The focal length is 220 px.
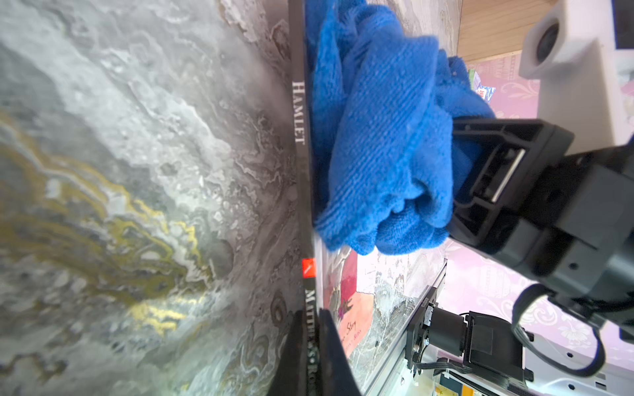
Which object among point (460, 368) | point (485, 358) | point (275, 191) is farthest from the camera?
point (460, 368)

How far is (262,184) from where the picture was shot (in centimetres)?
10.3

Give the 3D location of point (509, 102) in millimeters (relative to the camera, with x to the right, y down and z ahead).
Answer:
(523, -233, 595)

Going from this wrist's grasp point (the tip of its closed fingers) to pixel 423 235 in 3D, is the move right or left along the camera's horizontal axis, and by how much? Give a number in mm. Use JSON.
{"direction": "right", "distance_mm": 61}

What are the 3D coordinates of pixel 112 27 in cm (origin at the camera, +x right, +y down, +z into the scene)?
(-5.4, -4.2, 5.9)

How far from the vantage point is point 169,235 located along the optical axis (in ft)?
0.244

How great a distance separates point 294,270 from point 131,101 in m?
0.099

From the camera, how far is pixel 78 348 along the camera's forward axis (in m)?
0.060

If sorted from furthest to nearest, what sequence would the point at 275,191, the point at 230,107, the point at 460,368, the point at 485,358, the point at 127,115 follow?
the point at 460,368
the point at 485,358
the point at 275,191
the point at 230,107
the point at 127,115

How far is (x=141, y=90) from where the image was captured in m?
0.065

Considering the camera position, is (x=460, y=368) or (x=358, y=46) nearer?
(x=358, y=46)

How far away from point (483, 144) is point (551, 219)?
0.049 meters

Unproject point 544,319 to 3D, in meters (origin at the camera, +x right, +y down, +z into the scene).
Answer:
(0.578, 0.295, 0.556)

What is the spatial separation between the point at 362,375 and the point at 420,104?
0.246 meters

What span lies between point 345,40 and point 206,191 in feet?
0.257

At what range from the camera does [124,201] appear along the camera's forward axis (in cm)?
6.4

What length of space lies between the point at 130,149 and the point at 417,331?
44.5 centimetres

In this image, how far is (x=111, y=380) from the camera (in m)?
0.066

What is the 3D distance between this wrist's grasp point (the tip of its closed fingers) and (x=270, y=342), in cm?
3.9

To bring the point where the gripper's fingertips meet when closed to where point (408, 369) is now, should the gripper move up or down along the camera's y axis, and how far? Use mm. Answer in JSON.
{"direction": "down", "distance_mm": 218}

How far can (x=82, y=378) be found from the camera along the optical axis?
0.199ft

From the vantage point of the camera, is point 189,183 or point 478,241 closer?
point 189,183

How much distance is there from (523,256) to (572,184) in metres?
0.035

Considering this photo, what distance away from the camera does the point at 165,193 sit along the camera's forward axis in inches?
2.84

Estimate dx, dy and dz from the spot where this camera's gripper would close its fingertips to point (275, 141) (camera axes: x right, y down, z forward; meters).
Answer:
(-0.019, -0.074, 0.011)

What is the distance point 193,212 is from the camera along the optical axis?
80 mm
